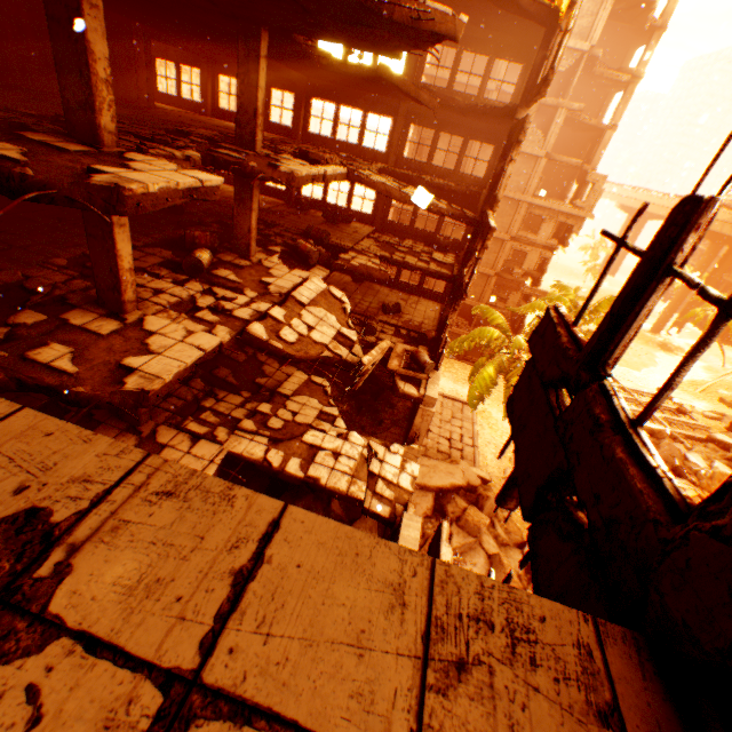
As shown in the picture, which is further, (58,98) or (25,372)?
(58,98)

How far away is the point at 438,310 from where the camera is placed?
2000cm

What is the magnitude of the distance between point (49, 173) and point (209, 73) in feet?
61.7

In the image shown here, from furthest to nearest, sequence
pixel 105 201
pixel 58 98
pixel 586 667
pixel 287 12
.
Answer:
1. pixel 58 98
2. pixel 287 12
3. pixel 105 201
4. pixel 586 667

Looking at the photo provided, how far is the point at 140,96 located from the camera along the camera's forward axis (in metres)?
14.8

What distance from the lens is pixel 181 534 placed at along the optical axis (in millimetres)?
1163

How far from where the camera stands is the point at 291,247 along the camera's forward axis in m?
14.3

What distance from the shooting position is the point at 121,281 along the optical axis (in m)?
7.09

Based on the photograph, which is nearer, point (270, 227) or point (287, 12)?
point (287, 12)

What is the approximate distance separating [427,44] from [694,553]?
8297 millimetres

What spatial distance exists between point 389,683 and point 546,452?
217cm

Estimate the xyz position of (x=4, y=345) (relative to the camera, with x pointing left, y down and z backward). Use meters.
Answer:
(5.94, -0.33, -6.01)

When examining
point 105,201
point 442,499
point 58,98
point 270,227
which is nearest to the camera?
point 105,201

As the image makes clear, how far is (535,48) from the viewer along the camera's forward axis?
48.1ft

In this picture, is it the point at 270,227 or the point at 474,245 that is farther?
the point at 270,227

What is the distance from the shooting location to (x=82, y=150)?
5363 millimetres

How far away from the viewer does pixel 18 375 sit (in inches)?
219

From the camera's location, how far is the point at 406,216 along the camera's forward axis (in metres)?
31.9

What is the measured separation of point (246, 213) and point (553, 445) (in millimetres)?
10981

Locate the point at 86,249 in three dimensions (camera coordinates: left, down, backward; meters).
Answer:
(7.40, -3.07, -9.69)

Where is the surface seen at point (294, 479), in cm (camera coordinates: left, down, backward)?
(177, 283, -909)

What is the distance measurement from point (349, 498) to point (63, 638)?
8.44 meters

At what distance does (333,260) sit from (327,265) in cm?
69
